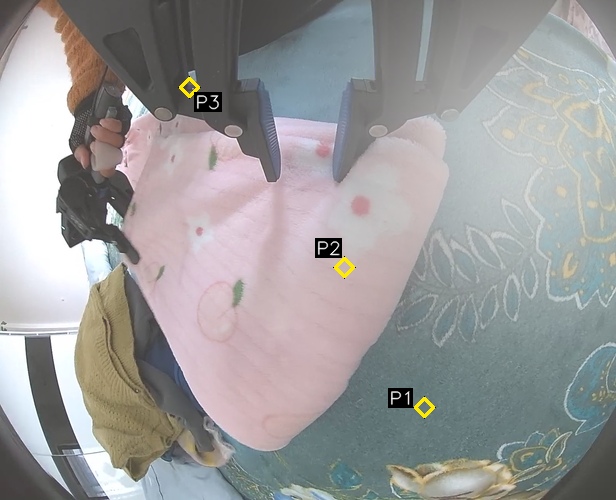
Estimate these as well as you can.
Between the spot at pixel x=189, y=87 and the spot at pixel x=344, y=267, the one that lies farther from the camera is the spot at pixel x=344, y=267.
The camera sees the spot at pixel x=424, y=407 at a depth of one hundred seven millimetres.
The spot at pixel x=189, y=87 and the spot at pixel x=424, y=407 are two hundred three millimetres apart.
